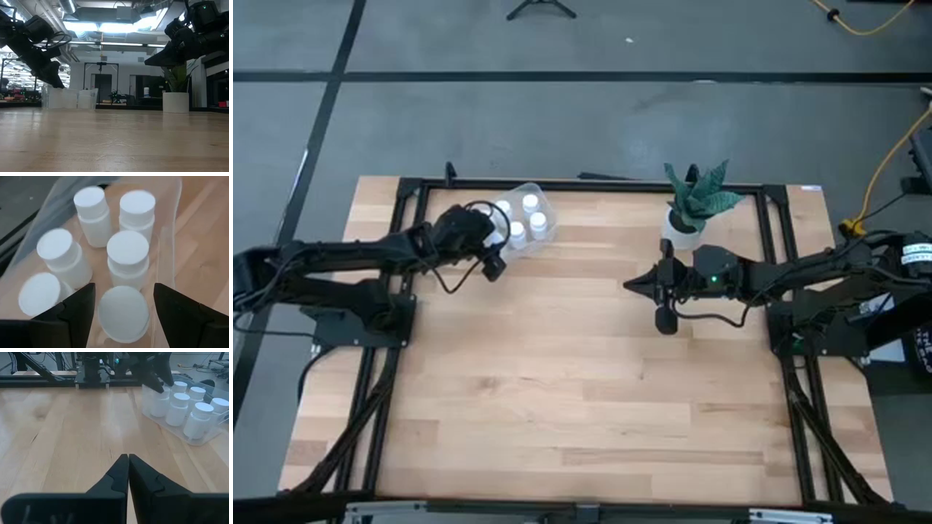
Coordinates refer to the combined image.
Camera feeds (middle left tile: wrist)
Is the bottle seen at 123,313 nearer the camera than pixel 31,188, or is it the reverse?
the bottle seen at 123,313
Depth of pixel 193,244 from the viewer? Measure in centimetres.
~21.1cm
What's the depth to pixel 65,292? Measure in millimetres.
~117mm
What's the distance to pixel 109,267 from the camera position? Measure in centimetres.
~14.1cm
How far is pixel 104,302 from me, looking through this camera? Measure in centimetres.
~10.4cm
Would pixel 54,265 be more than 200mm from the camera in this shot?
no
